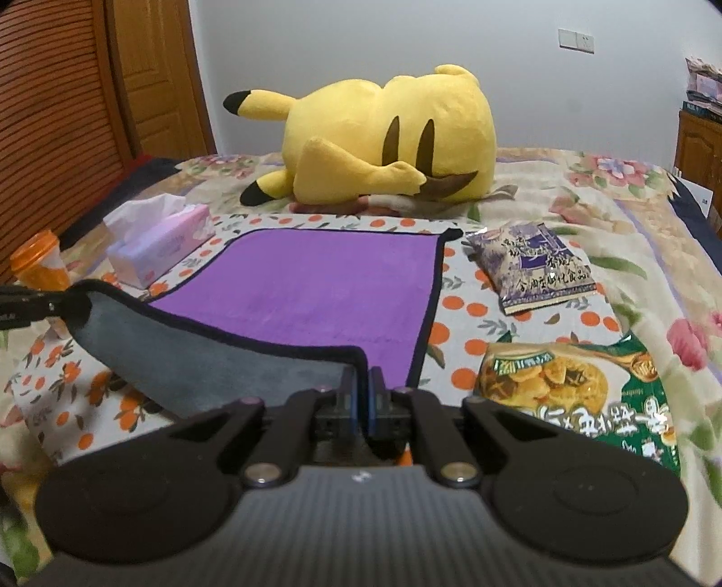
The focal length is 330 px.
- distance from pixel <579, 245> to the green snack bag at pixel <586, 396>: 31cm.
- the purple snack bag at pixel <531, 272> to pixel <420, 15> straight line: 148cm.
- the purple snack bag at pixel <531, 272> depth from viewpoint: 30cm.
- more distant of the green snack bag at pixel <586, 396> / pixel <334, 70>: Pixel <334, 70>.
- camera depth of pixel <579, 245>: 39cm.
